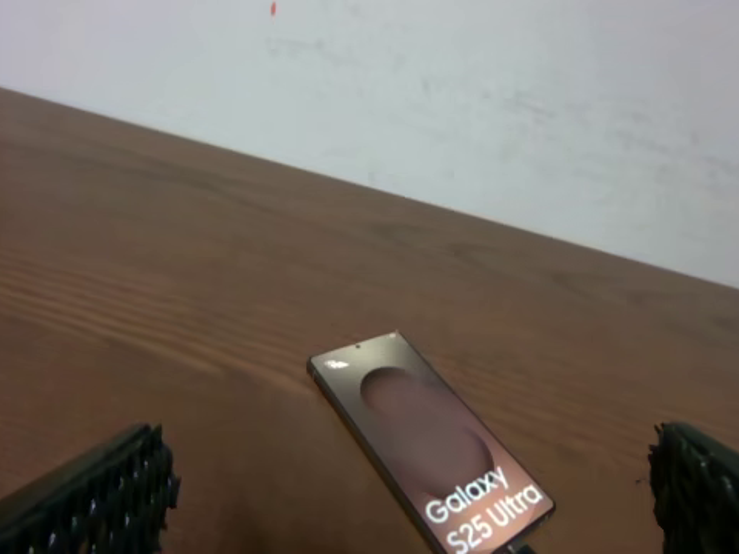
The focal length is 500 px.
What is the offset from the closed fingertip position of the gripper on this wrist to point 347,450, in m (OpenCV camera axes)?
(-0.019, 0.067, 0.197)

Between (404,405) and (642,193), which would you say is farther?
(642,193)

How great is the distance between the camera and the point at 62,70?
599 mm

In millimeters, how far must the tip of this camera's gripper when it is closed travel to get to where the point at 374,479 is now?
200

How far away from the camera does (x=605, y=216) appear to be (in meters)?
0.592

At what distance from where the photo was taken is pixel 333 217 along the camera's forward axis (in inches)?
20.77

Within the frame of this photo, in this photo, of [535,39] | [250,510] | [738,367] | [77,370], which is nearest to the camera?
[250,510]

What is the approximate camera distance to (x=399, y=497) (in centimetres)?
26.8

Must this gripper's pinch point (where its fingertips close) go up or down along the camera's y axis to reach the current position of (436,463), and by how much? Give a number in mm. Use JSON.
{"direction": "down", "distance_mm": 73}

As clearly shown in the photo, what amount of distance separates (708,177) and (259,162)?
0.529m

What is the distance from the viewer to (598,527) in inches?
10.98

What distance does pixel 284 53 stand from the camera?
1.812ft

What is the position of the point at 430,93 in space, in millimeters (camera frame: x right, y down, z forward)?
(68, -204, 551)

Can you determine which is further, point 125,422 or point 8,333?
point 8,333

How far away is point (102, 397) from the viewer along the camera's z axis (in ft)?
0.950

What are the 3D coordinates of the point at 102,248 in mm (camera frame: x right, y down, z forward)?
(-206, -22, 402)

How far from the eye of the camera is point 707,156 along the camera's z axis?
54.1 centimetres

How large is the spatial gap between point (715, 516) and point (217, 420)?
0.880 feet

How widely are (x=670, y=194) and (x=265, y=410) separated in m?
0.528

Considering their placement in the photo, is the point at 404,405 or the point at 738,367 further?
the point at 738,367

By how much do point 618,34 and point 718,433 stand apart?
39.5 cm

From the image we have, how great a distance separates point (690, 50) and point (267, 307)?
0.498 meters

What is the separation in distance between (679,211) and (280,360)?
513 mm

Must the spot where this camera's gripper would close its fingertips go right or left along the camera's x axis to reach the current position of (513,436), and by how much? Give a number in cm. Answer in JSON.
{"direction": "right", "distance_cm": 8.9}

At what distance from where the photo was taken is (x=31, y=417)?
271 mm

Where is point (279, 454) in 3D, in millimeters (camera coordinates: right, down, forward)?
(-49, 98, 280)

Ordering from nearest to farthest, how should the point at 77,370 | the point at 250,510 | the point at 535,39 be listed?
the point at 250,510
the point at 77,370
the point at 535,39
